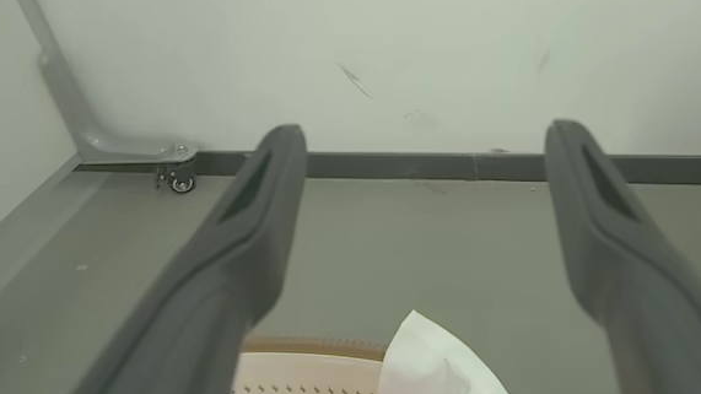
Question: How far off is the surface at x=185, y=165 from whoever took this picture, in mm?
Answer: approx. 1008mm

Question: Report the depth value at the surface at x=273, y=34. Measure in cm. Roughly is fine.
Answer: approx. 85cm

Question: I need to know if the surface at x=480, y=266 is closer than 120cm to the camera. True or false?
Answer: true

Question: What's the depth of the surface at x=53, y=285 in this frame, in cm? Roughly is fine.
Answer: approx. 91cm

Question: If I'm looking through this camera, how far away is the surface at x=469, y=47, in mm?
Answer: approx. 767mm

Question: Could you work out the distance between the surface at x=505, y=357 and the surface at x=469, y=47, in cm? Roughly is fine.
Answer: approx. 38cm

